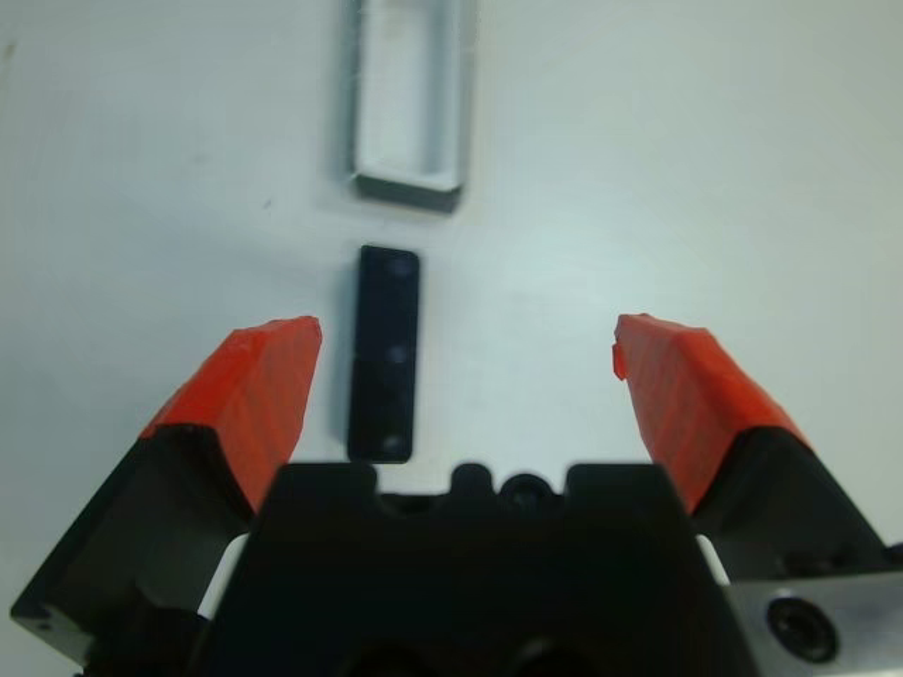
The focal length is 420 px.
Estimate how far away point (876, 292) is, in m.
0.283
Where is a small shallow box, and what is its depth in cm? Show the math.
Location: (412, 102)
Edges: (356, 102), (469, 106)
Apparent span = sqrt((469 - 356)**2 + (106 - 102)**2) = 113 px
Physical span ~ 4.7 cm
Depth = focal length * physical span / apparent span = 420 * 4.7 / 113 = 17.5 cm
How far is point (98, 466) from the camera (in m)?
0.158
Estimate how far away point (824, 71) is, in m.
0.280
